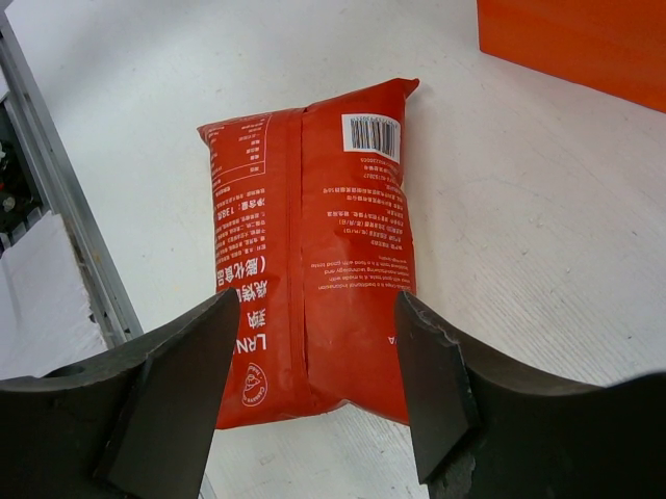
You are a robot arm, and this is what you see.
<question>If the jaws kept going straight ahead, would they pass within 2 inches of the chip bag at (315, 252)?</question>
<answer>No</answer>
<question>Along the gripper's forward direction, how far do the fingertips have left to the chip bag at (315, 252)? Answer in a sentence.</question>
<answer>The along-axis distance from the fingertips to the chip bag at (315, 252) works out to 7.8 centimeters.</answer>
